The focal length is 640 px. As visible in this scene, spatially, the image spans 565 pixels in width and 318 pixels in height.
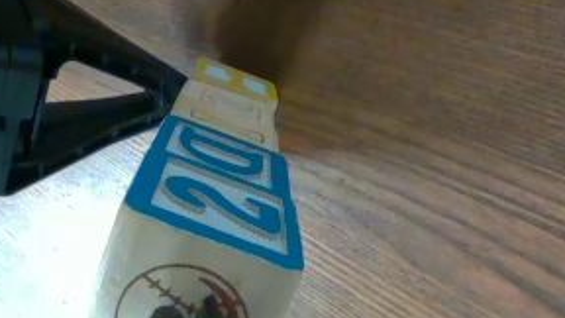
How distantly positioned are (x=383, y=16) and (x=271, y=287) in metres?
0.136

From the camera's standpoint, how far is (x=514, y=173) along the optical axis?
198mm

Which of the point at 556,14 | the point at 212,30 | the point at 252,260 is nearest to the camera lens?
the point at 252,260

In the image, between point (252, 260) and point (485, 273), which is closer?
point (252, 260)

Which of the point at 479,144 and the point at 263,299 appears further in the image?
the point at 479,144

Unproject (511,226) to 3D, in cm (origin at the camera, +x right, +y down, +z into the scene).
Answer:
(6.5, 1.9, 19.9)

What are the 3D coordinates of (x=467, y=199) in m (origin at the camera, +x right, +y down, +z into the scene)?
(0.055, 0.012, 0.205)

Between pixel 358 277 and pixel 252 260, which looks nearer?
pixel 252 260

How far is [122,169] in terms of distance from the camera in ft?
0.927

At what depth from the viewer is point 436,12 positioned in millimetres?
208

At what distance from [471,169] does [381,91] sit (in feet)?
0.124

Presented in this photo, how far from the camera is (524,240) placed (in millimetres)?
197

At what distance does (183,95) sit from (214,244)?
102 millimetres

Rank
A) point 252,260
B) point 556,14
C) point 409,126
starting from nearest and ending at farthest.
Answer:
point 252,260 → point 556,14 → point 409,126

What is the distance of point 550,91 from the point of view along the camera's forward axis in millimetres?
192

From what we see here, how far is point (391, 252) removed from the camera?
0.718ft

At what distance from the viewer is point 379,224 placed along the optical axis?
22.0cm

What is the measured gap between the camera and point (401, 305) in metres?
0.217

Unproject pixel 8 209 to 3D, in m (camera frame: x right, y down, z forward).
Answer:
(-0.147, 0.027, 0.328)

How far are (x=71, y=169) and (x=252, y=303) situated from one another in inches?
8.67

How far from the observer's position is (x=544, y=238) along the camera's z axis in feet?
0.638

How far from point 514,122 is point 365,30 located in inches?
2.20

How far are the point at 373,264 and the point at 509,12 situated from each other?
0.294 ft
